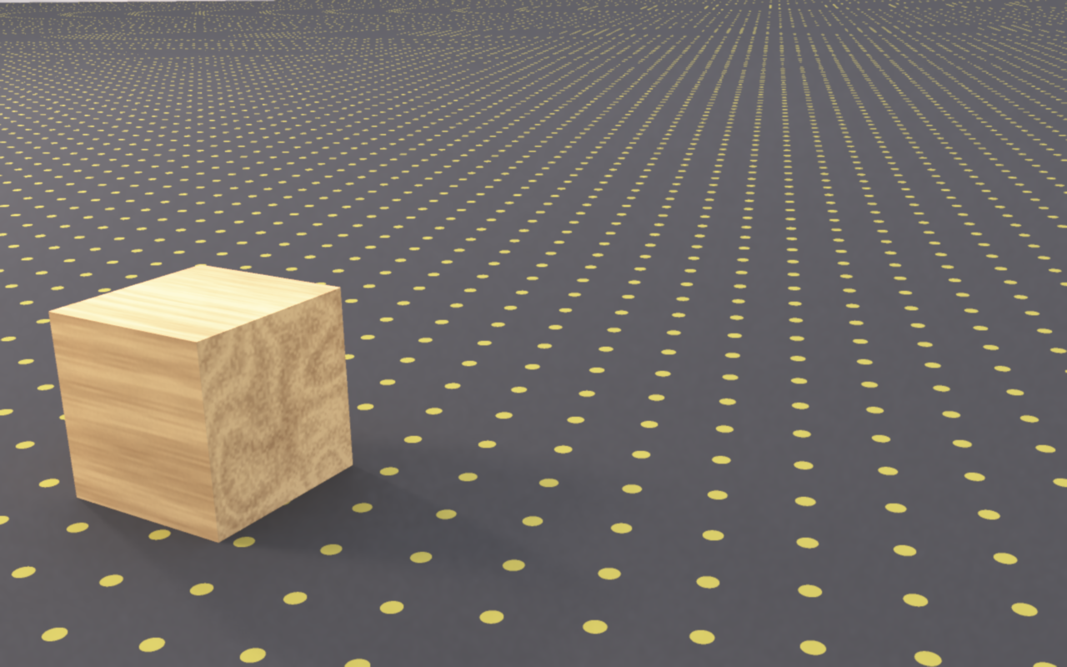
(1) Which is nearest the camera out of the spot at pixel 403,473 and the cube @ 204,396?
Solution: the cube @ 204,396
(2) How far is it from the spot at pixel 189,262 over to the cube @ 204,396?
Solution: 23.0 centimetres
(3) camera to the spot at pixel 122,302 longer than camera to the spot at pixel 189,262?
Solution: no
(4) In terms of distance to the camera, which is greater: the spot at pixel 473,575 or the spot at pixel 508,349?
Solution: the spot at pixel 508,349
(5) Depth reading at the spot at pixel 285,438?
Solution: 23.7 centimetres
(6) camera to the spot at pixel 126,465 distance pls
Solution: 23.2 centimetres
